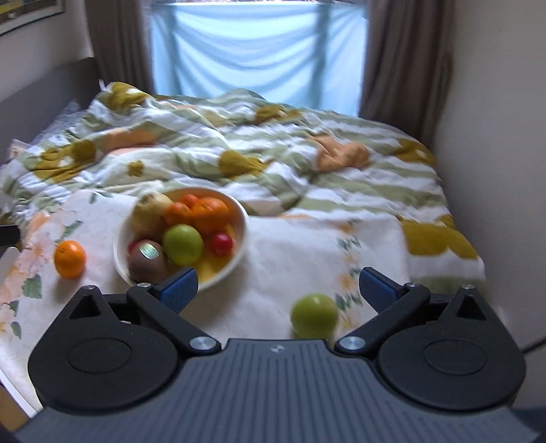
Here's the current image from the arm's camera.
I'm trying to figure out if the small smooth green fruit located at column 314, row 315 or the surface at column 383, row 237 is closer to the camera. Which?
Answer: small smooth green fruit located at column 314, row 315
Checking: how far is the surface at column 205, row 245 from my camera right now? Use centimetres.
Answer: 33.7
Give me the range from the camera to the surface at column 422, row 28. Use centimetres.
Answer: 83.6
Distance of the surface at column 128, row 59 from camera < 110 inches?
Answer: yep
